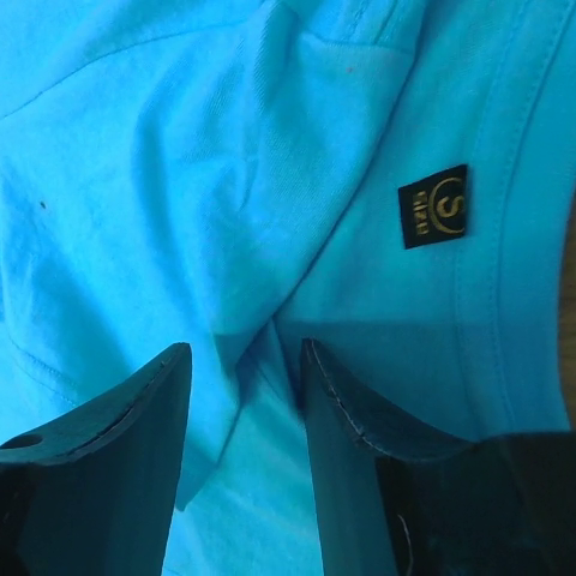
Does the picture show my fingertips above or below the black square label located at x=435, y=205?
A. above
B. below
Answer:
B.
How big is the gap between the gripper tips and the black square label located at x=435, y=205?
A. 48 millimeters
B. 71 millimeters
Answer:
B.
